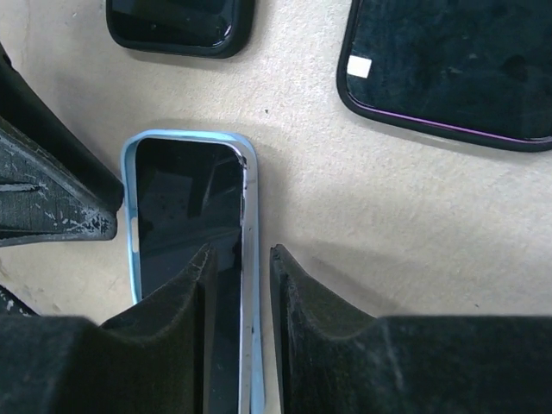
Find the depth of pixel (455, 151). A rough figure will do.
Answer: 5 inches
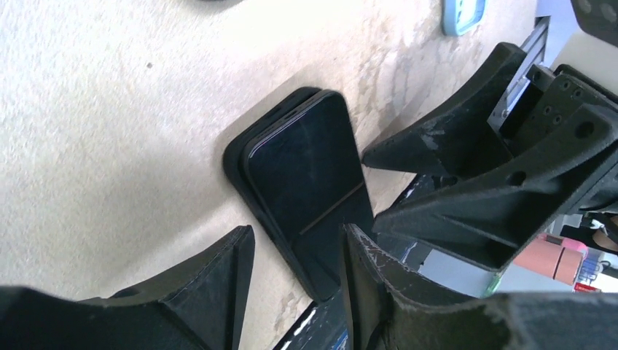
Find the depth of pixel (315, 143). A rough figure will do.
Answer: 7 inches
